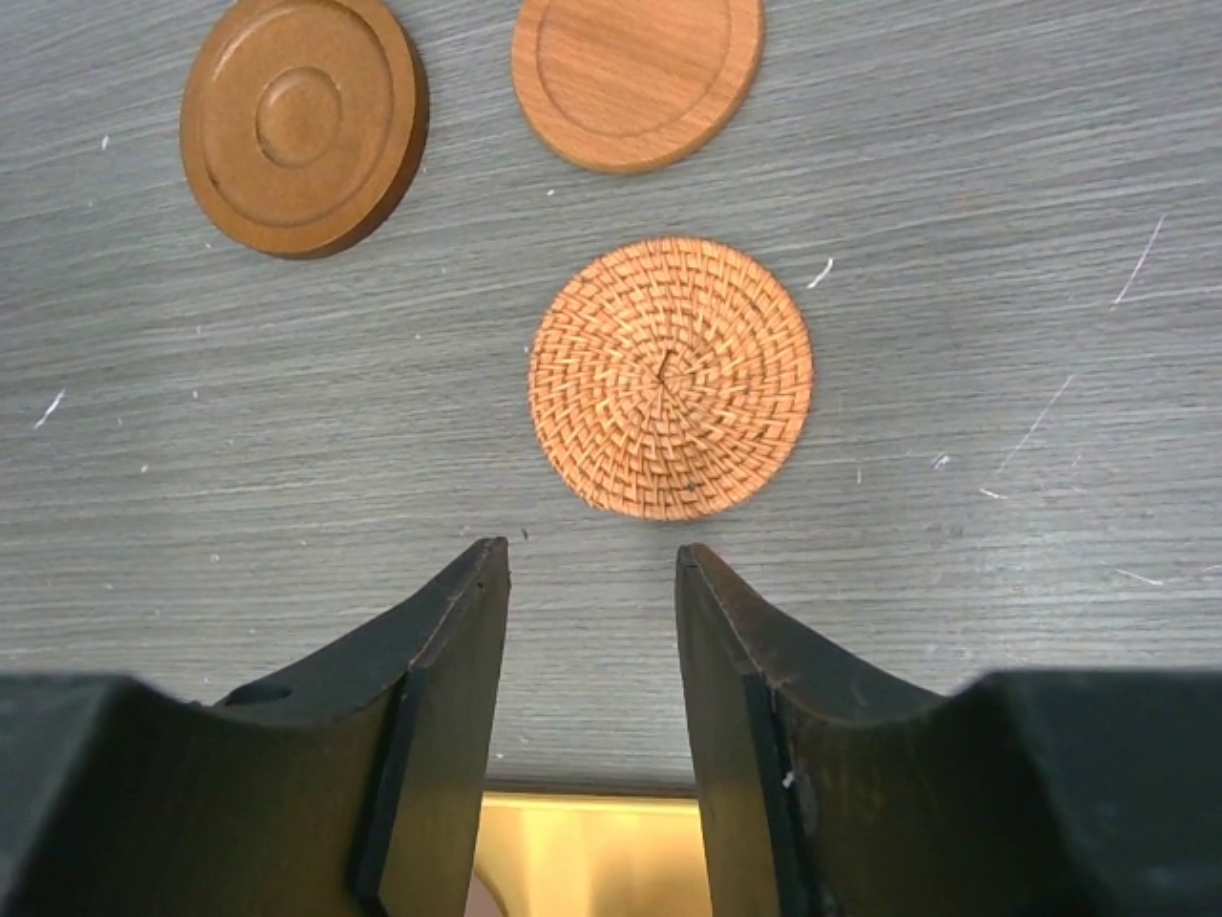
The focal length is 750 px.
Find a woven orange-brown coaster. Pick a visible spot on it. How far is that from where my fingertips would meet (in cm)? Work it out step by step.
Where the fingertips would meet: pixel (589, 557), depth ≈ 14.9 cm
Woven orange-brown coaster: pixel (673, 362), depth ≈ 25.6 cm
Ahead = object depth - fingertip depth = 25.6 - 14.9 = 10.7 cm
Right of the fingertips ≈ 2.7 cm
Down from the fingertips ≈ -5.4 cm
Straight-line distance = sqrt(ahead^2 + right^2 + down^2) = sqrt(10.7^2 + 2.7^2 + (-5.4)^2) = 12.3 cm
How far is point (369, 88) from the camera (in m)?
0.285
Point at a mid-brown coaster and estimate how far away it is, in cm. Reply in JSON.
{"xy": [302, 128], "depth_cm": 29.6}
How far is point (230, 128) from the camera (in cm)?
30.3
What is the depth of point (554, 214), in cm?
27.5
